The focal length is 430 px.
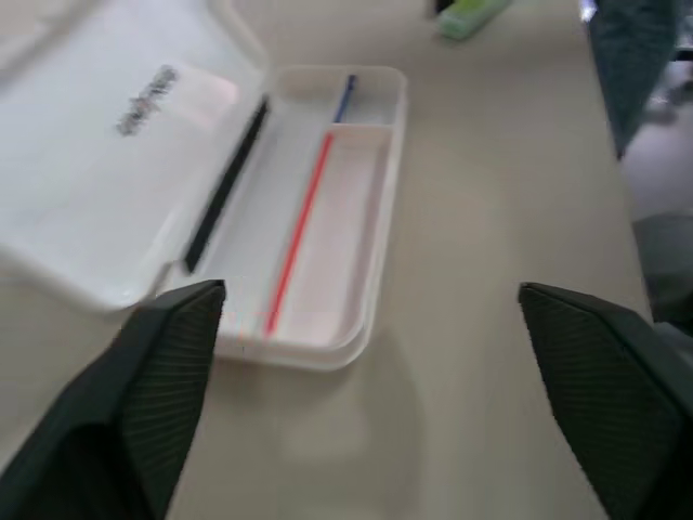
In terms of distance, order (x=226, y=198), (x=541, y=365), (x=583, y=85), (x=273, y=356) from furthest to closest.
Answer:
(x=583, y=85)
(x=226, y=198)
(x=273, y=356)
(x=541, y=365)

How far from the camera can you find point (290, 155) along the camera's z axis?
248mm

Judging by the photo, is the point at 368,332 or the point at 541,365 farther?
the point at 368,332

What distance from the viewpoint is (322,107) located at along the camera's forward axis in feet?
0.903

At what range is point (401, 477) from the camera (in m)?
0.146

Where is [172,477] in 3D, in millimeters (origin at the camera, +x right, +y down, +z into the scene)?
(-29, 36, 72)

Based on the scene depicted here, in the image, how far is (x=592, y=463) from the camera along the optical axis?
0.075 m

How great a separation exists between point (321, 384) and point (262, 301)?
45mm

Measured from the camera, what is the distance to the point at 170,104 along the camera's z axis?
0.627 feet

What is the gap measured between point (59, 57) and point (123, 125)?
0.097 ft

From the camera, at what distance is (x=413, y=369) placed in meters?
0.168

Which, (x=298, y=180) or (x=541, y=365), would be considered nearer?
(x=541, y=365)

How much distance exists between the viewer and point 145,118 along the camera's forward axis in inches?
7.06

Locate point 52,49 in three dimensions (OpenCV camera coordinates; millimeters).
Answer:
(-105, -77, 152)

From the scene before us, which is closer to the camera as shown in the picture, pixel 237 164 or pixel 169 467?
pixel 169 467

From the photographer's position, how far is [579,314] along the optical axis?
0.256ft

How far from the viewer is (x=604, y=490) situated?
72 millimetres

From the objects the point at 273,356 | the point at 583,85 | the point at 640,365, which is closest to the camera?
the point at 640,365

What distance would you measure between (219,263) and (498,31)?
27.7cm

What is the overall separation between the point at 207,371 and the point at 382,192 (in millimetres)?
154

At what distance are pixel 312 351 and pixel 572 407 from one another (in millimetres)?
104

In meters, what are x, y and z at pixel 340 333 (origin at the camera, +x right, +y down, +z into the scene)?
(-0.002, 0.029, 0.180)

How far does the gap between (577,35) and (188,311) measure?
14.56 inches
